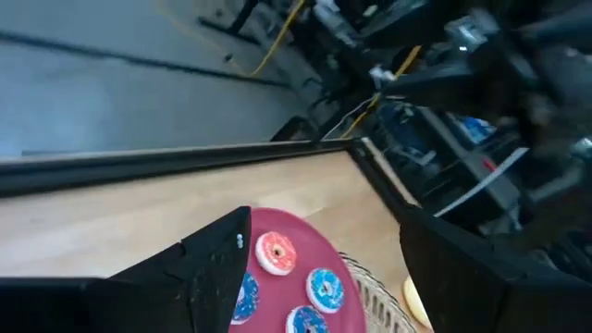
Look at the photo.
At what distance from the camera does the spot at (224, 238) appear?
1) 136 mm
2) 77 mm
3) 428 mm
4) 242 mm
2
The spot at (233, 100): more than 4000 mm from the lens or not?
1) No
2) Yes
1
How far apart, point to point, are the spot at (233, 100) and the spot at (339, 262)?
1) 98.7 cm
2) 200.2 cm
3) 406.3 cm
2
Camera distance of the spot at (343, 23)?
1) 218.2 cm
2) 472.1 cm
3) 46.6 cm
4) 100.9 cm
1
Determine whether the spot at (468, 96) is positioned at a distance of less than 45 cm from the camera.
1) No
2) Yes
2
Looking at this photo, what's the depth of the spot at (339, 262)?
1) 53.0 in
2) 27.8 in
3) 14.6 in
3
